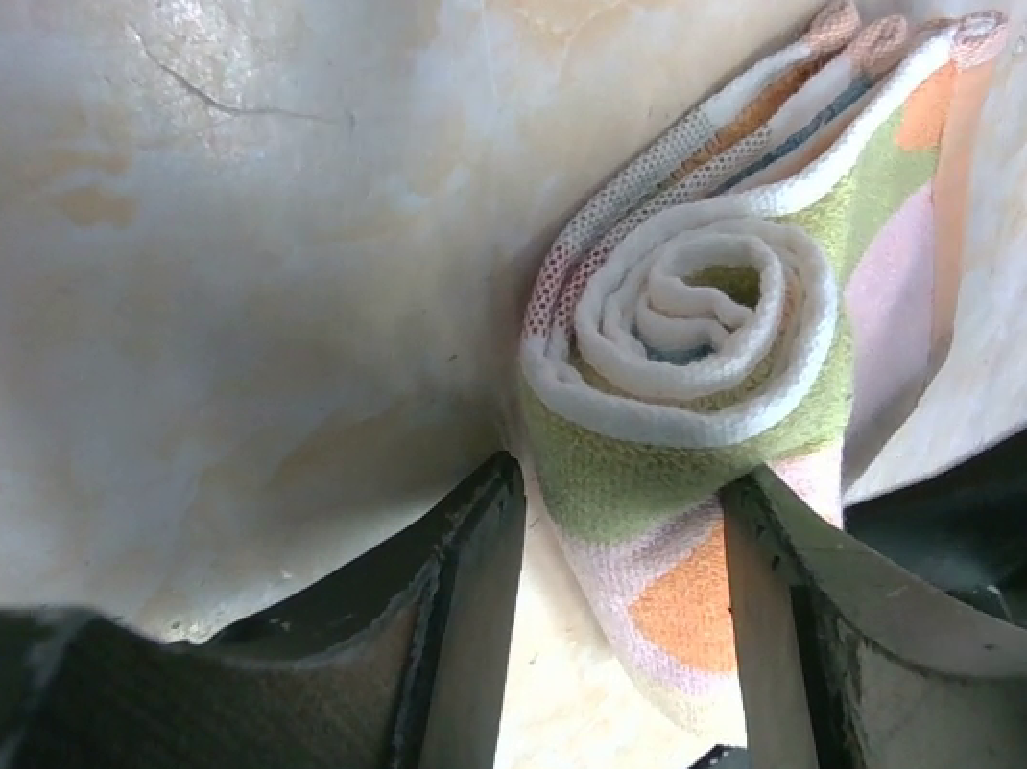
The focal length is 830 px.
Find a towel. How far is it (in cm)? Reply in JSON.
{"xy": [686, 344], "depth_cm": 13.2}
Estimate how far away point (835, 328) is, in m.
0.14
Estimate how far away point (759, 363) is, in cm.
12.9
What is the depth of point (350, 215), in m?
0.11
